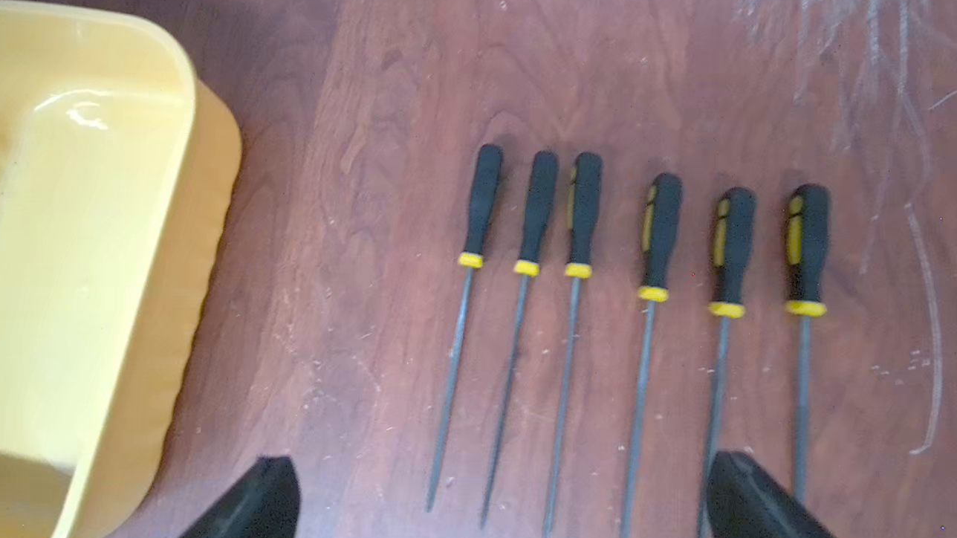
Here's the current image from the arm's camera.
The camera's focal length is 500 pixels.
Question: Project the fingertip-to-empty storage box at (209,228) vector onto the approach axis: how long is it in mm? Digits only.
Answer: 155

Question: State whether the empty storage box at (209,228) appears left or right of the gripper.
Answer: left

